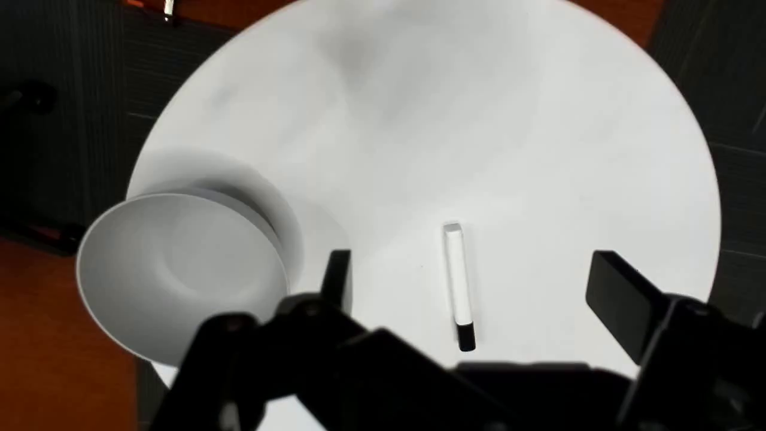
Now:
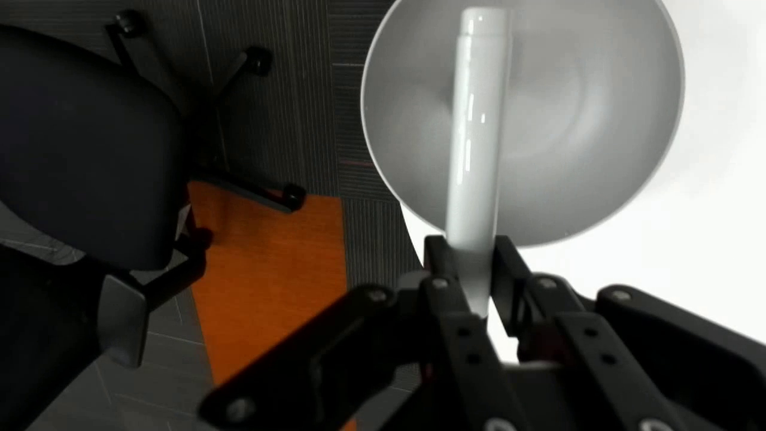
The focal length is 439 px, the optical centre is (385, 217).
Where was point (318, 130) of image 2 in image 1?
[107, 174]
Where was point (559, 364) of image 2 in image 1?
on the gripper
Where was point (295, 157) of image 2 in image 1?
[80, 197]
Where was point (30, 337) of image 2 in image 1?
out of view
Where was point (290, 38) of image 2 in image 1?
[79, 79]
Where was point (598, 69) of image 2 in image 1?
[262, 245]
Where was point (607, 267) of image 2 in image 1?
hidden
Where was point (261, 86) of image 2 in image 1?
[41, 121]
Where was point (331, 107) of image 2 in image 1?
[123, 153]
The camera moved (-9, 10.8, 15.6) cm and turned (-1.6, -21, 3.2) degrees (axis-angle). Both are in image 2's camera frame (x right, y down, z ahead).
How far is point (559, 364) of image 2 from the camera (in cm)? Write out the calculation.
Match in image 1: it moves with the camera, so can't triangulate
Depth by eye ≈ 9.9 cm
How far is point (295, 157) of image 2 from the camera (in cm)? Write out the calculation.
Match in image 1: (80, 197)
Lens distortion: small
Without the rotation = (80, 197) rotated by (1.6, 21, -3.2) degrees = (276, 199)
Disparity in y = 199 - 157 = 42 px
Pixels from centre = 199 - 217 = -18 px
Depth = (focal length × move down - pixels from centre × move ahead) / disparity = (439 × 10.8 - (-18) × 15.6) / 42 = (4741.2 - (-280.8)) / 42 = 5022 / 42 = 119.6 cm
